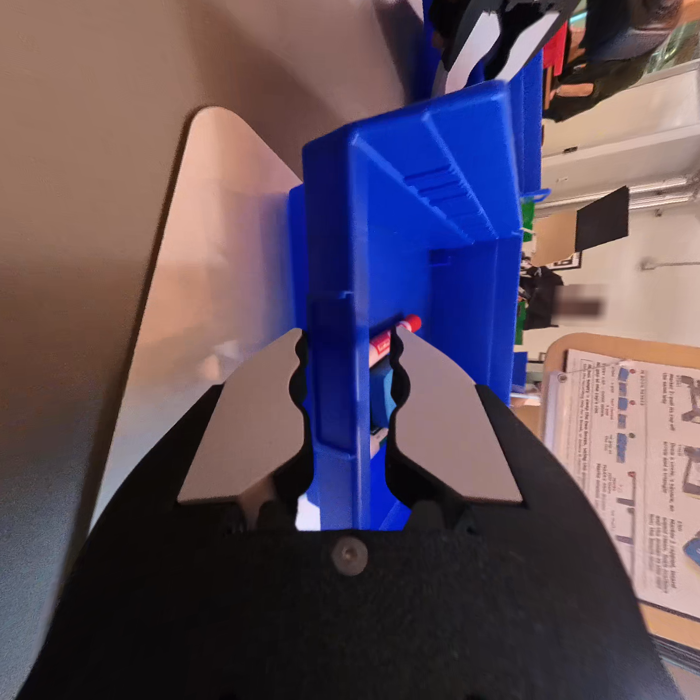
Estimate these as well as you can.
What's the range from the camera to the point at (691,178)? approximately 3764 mm
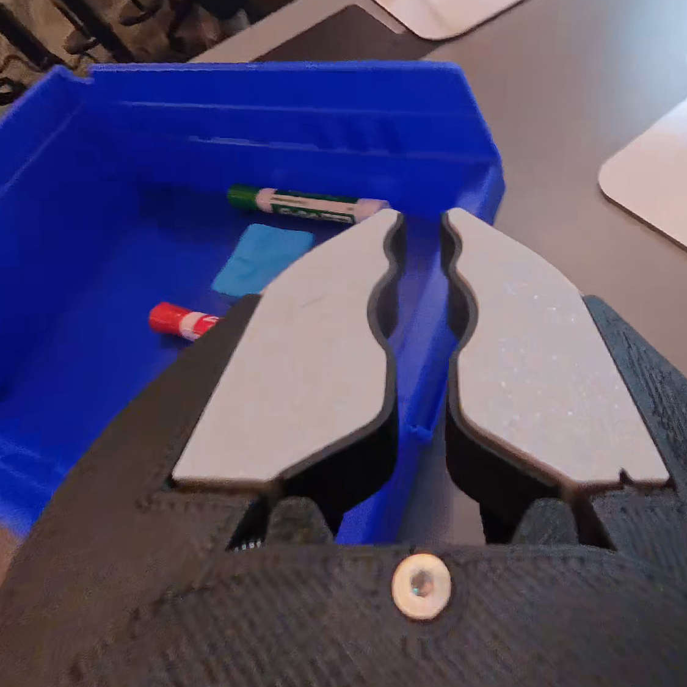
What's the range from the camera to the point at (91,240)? approximately 377 mm
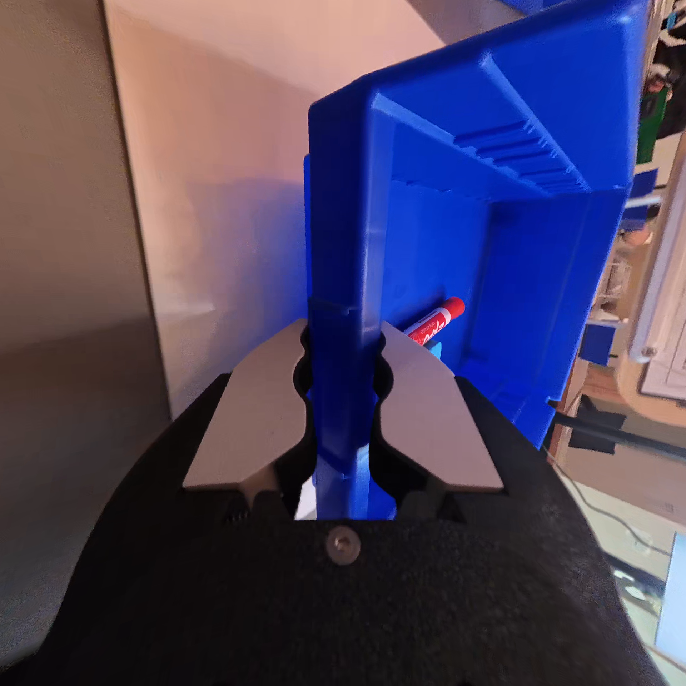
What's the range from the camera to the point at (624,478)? approximately 3651 mm
